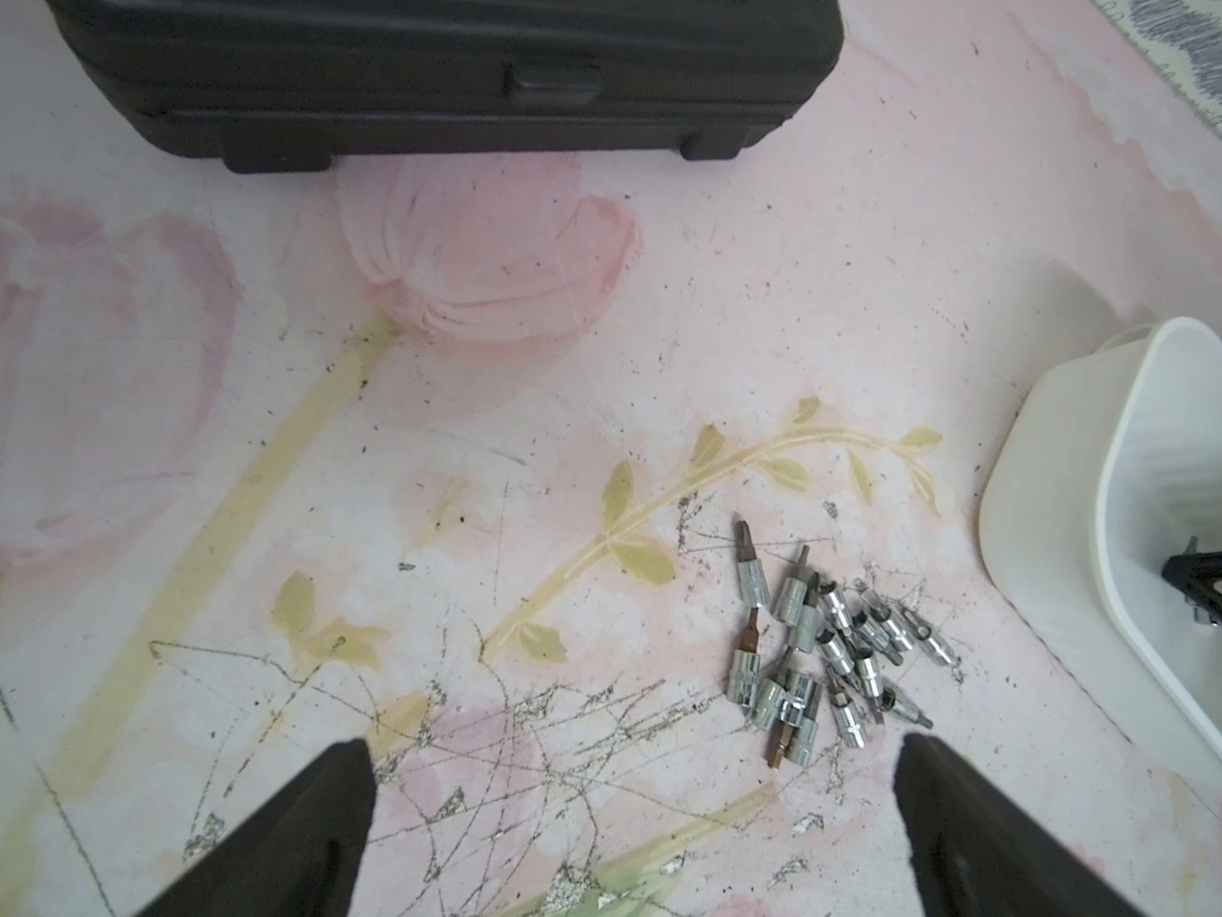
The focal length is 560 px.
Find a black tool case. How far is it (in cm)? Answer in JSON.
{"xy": [260, 69], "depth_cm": 13.9}
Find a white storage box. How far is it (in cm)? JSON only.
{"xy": [1145, 456], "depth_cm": 34.8}
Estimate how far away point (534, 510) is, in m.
0.207
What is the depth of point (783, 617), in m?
0.237
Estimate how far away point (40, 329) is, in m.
0.156
